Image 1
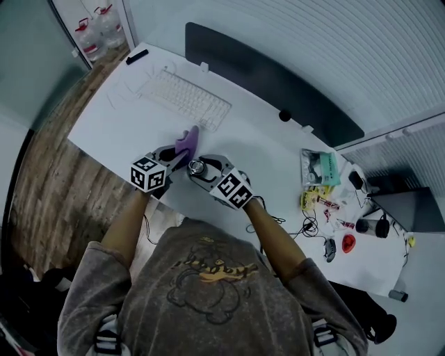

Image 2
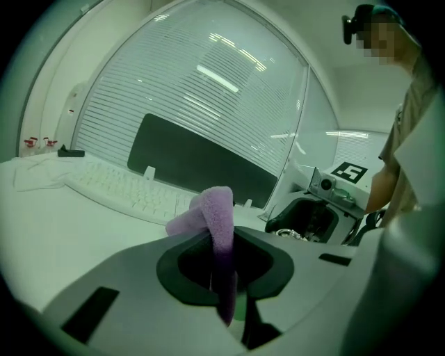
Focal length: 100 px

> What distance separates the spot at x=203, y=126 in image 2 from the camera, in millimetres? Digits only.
469
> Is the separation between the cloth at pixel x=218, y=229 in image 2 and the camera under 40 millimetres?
no
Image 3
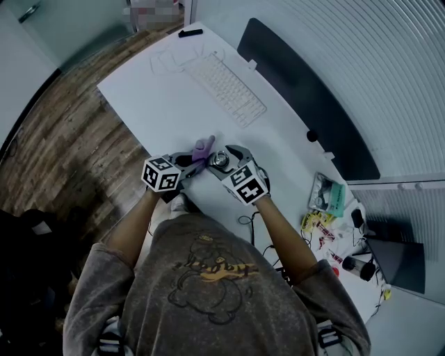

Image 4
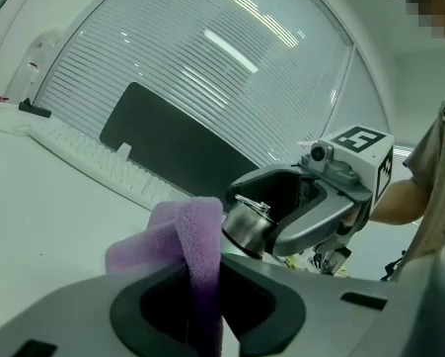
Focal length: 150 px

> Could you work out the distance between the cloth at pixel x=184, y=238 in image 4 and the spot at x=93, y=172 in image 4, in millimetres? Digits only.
270
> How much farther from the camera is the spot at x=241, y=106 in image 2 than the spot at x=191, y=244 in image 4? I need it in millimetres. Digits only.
429
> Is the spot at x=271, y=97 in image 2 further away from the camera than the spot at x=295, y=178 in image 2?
no
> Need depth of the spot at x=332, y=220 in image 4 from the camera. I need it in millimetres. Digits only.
112
